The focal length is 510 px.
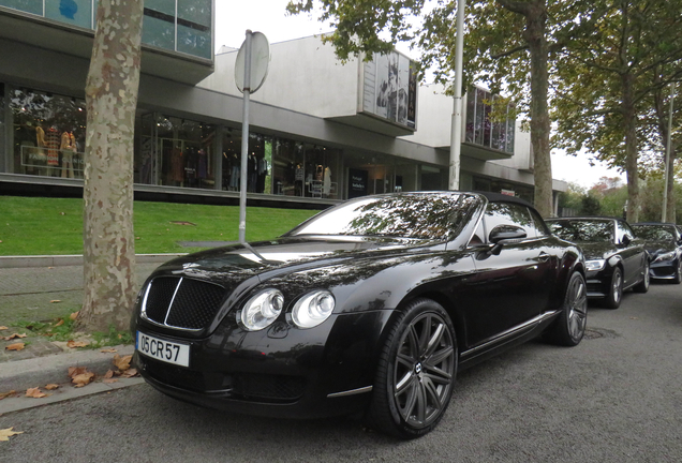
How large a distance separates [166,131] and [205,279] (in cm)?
1845

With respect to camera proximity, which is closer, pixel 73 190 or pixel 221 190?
pixel 73 190

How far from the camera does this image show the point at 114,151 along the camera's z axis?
4395 millimetres

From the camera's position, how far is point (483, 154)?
108 ft

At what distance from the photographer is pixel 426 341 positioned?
2873 mm

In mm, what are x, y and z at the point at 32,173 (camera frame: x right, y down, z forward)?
(-9999, -1895, 16422)

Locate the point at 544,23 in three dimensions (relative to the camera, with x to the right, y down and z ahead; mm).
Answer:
(5443, -5587, 13562)

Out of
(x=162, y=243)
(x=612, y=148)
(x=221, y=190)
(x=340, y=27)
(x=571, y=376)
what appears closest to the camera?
(x=571, y=376)

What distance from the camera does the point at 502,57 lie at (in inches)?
661

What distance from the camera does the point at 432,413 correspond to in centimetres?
287

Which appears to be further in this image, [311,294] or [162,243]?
[162,243]

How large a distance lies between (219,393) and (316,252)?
1053 mm

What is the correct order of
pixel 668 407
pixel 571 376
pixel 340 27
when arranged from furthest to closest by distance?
pixel 340 27, pixel 571 376, pixel 668 407

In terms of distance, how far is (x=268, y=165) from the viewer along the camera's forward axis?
2325cm

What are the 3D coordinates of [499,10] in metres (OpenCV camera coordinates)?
(5.14, -7.20, 16.45)

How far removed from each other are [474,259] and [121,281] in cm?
300

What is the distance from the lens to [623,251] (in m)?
7.82

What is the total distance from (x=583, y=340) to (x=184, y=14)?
1527 cm

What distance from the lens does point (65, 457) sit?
8.25 ft

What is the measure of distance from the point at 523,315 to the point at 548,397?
701 millimetres

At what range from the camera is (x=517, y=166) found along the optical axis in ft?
130

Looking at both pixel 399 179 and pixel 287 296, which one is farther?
pixel 399 179

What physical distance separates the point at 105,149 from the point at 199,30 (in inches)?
531
